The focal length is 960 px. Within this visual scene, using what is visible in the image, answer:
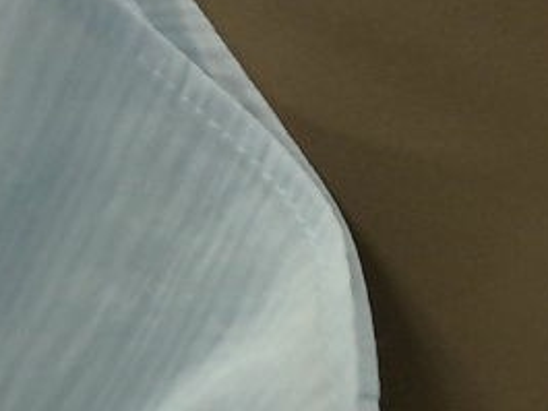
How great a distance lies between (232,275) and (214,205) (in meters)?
0.014

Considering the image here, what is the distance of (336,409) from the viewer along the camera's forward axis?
16.2 cm

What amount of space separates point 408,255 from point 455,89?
1.29 inches

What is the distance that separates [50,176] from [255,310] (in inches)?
1.94

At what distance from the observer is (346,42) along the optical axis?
0.183 meters

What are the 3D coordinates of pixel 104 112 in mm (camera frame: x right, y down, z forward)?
(-34, -18, 188)

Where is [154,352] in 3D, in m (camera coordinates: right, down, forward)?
(-0.024, 0.029, 0.190)

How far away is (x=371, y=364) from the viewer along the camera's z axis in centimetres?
16.5

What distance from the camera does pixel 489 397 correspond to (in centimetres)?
18.5

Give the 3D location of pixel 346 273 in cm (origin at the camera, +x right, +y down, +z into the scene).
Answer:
(1.3, 1.2, 17.2)

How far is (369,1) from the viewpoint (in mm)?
182

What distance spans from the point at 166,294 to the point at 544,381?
0.074 metres

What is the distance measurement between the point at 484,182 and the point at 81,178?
3.10 inches

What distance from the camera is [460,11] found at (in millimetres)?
179

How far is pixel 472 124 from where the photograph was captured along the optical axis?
0.593 ft

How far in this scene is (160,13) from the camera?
0.187 meters

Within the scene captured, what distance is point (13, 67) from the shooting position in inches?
7.41

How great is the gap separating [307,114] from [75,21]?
4.9cm
